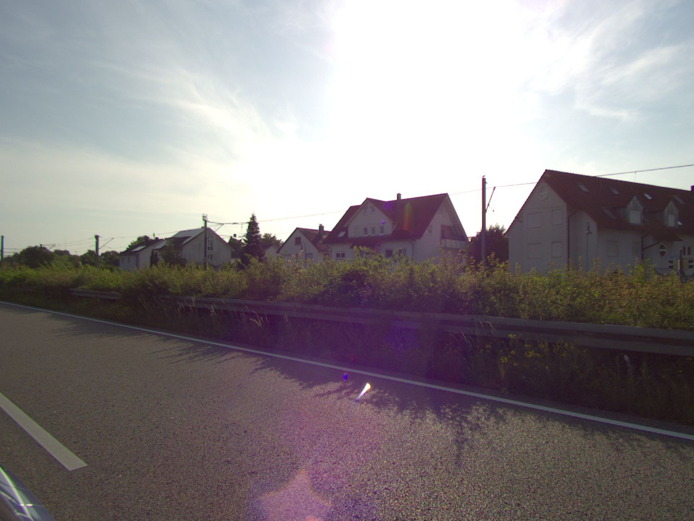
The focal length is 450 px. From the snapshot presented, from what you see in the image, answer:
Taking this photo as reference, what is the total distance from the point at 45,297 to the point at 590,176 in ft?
145

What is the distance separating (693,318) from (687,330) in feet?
1.00

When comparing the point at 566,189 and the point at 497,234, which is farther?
the point at 497,234

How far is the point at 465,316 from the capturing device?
6.43 m

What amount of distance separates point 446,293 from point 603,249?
115 feet

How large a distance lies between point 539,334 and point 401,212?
163 feet

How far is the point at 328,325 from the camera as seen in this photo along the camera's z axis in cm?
843

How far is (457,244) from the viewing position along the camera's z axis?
2150 inches

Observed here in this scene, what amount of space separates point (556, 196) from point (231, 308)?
35430 mm

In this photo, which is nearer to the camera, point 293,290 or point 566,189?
point 293,290

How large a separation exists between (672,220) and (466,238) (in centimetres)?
2178

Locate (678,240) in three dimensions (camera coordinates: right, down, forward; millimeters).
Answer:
(28959, -1693, 37835)

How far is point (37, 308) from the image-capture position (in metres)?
19.7

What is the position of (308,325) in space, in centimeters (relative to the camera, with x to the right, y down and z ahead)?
(-77, 127, 904)

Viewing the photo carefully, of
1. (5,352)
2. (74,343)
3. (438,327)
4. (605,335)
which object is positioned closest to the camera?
(605,335)

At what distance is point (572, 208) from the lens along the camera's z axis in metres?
36.7

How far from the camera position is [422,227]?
49893mm

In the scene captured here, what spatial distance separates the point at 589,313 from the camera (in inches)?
223

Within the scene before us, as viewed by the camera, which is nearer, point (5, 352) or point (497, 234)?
point (5, 352)

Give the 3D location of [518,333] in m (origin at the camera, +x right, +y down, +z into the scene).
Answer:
(2.28, 0.94, 5.86)

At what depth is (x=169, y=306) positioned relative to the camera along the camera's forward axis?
1267 cm

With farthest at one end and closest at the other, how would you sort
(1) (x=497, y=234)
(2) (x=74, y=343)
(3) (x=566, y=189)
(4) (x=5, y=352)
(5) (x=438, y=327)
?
1. (1) (x=497, y=234)
2. (3) (x=566, y=189)
3. (2) (x=74, y=343)
4. (4) (x=5, y=352)
5. (5) (x=438, y=327)

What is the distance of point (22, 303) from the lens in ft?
71.0
